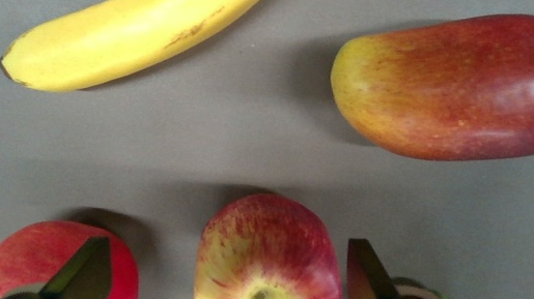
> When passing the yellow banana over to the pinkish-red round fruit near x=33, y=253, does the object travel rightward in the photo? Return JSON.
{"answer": "no"}
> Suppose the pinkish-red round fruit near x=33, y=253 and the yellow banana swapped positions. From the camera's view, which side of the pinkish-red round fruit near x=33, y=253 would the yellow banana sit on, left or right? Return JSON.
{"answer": "left"}
